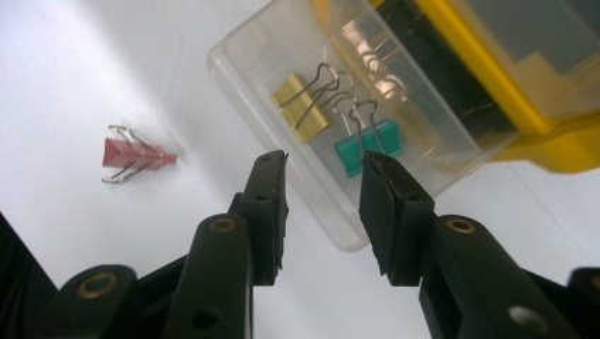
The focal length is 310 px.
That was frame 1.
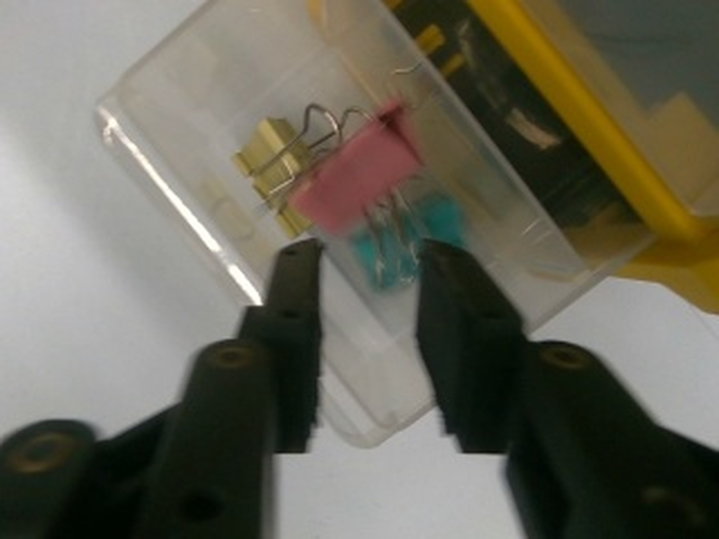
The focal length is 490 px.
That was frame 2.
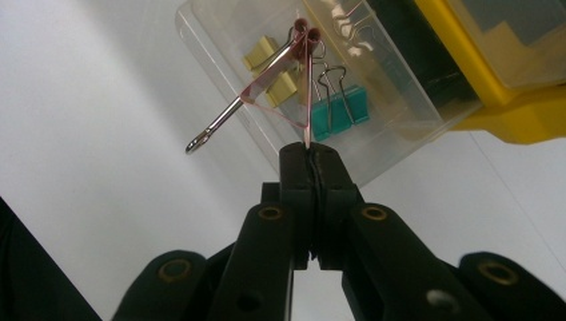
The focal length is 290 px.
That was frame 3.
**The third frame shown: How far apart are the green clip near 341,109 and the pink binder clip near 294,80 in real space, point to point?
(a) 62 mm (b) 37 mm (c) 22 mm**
(b)

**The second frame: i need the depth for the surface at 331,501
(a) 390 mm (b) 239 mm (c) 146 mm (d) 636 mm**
(b)

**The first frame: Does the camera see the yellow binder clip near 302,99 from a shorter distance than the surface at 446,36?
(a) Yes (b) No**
(b)

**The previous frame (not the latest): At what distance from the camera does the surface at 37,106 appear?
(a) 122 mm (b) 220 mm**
(b)

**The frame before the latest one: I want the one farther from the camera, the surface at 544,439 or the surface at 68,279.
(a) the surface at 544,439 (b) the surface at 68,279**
(b)

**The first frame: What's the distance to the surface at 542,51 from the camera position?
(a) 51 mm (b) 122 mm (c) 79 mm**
(b)

